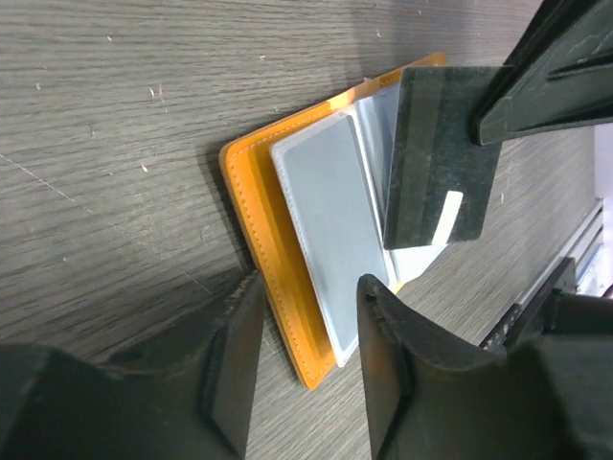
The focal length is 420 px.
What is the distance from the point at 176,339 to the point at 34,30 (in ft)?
0.27

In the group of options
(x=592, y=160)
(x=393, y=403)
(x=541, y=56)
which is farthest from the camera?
(x=592, y=160)

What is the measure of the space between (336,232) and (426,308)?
108 mm

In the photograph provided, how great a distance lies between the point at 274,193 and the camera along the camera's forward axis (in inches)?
5.75

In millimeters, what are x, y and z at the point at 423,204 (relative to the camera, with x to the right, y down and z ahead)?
(54, -12, 190)

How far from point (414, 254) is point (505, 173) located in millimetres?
166

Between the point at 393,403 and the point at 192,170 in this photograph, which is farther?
the point at 192,170

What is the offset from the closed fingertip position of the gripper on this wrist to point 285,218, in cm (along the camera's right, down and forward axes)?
(-0.8, -2.3, 0.1)

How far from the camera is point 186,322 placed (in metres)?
0.10

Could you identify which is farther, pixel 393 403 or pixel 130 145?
pixel 130 145

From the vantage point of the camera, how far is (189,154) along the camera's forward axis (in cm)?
13.1

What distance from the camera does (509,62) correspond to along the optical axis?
0.568 feet

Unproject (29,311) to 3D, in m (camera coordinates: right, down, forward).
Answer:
(-0.069, 0.020, 0.103)

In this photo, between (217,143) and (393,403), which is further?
(217,143)

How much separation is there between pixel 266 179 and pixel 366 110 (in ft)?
0.21

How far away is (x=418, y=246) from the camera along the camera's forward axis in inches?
7.85

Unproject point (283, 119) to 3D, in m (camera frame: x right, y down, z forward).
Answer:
(-0.008, -0.040, 0.151)

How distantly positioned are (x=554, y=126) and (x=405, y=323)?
135 mm

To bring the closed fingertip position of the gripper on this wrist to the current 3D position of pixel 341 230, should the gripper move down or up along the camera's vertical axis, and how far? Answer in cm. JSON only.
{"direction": "up", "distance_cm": 1.9}

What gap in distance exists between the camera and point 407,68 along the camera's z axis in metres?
0.17

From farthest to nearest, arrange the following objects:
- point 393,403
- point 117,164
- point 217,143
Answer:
point 217,143, point 117,164, point 393,403

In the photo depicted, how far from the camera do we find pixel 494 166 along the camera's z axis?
0.19 metres

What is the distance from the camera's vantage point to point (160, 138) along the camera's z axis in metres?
0.12

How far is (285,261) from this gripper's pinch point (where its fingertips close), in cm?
1.1

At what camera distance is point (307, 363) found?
16.4 centimetres

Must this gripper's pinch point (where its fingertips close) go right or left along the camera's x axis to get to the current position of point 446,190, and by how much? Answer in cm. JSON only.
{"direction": "right", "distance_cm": 6.4}

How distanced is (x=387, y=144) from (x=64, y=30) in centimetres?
13.1
